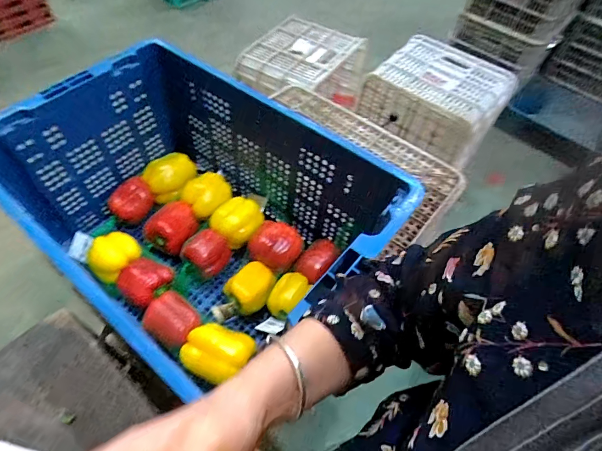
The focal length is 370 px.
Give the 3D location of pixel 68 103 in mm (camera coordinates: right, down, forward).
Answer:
(-389, -204, 583)

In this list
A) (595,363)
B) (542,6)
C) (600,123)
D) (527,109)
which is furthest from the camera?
(600,123)

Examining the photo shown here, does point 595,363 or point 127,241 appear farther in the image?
point 127,241

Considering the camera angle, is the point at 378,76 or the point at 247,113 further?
the point at 378,76

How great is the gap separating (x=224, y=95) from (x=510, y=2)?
5.265 feet

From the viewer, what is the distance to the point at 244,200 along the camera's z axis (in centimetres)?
76.5

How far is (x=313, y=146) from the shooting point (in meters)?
0.59

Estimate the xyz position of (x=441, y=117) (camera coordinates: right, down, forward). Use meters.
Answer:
(0.452, -0.353, 1.222)

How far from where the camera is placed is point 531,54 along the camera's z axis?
160.5 centimetres

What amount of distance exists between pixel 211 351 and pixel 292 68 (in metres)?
1.10

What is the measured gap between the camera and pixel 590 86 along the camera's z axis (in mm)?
1853

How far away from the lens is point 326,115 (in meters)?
1.14

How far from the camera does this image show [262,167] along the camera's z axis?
73.6 centimetres

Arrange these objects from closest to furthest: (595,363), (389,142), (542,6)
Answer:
(595,363)
(389,142)
(542,6)

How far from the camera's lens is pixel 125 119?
70.1 centimetres

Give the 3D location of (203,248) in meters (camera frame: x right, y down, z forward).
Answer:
(-0.191, 0.044, 0.697)

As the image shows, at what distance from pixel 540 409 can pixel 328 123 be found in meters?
1.05

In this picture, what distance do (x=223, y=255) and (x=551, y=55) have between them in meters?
1.65

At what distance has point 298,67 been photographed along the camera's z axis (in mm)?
1359

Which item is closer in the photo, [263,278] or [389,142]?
[263,278]

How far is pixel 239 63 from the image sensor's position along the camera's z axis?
1.36 metres

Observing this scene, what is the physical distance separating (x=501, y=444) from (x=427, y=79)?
4.515 ft

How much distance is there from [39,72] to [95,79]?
191.0 cm
